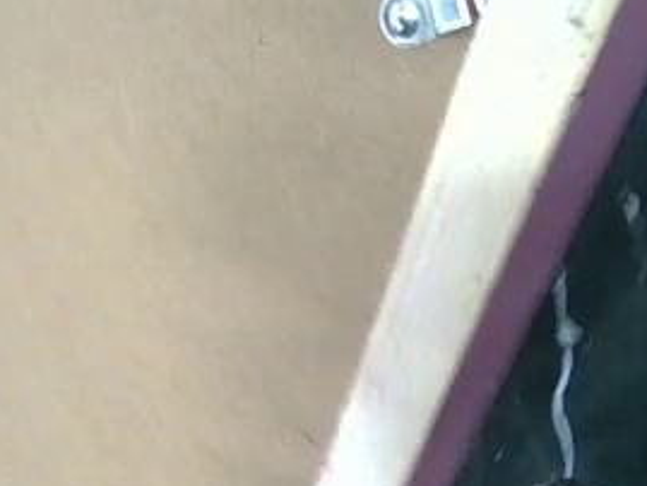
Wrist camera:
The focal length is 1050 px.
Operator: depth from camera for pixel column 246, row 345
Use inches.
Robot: 8.1 in
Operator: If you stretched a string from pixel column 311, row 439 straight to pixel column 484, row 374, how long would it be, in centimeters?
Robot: 5.0 cm
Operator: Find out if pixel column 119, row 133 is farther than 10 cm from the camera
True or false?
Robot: True
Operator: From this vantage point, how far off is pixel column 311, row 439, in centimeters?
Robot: 20.2 cm
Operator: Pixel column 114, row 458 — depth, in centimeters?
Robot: 25.7 cm
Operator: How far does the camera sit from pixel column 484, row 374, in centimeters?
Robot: 16.5 cm
